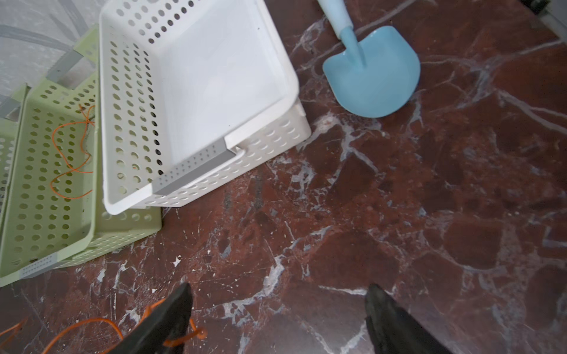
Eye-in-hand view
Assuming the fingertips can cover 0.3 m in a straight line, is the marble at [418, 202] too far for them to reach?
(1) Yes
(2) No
(2)
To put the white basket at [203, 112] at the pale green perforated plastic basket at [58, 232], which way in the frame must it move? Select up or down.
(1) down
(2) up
(1)
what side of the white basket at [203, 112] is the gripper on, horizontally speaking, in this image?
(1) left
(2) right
(2)
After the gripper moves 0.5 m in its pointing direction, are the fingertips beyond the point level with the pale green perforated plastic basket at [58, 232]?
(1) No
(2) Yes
(2)
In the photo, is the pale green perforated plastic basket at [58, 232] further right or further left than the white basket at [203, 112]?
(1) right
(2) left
(2)
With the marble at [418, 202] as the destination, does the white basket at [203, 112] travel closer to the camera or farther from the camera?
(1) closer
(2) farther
(1)
